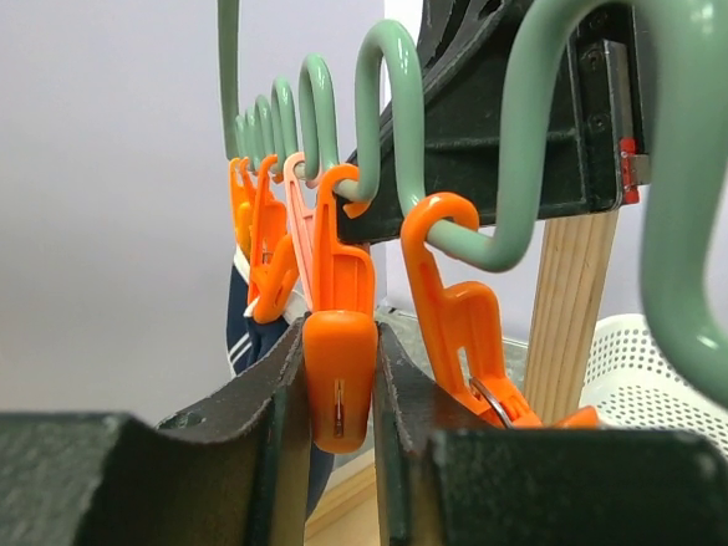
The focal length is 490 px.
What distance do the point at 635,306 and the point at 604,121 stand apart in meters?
0.638

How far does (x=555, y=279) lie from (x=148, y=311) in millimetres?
352

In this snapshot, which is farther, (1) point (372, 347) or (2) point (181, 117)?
(2) point (181, 117)

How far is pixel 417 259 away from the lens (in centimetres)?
11.4

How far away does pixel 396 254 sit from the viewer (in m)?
0.859

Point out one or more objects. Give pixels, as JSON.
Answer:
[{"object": "wavy wire", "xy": [398, 111]}]

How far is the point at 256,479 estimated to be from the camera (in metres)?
0.069

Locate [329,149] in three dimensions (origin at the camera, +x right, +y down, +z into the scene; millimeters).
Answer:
(-10, -36, 144)

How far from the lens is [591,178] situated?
0.146 m

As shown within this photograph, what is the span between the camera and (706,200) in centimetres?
6.6

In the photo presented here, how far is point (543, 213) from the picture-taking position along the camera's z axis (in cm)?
15.0

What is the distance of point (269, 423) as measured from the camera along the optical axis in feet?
0.259

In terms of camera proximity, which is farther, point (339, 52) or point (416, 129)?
point (339, 52)

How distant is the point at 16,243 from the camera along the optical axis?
33.8 cm

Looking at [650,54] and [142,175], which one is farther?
[142,175]

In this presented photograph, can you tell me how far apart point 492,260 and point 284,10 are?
0.524 m

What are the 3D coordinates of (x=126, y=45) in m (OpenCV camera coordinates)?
(-0.186, -0.178, 0.379)

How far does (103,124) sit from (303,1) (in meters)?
0.290
